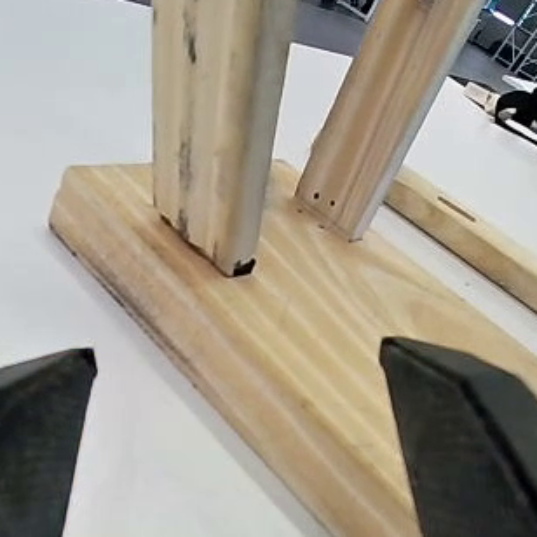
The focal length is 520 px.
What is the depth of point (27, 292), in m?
0.183
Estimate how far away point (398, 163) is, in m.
0.239
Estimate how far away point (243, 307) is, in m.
0.175
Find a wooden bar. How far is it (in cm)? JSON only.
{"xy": [415, 35], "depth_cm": 20.8}
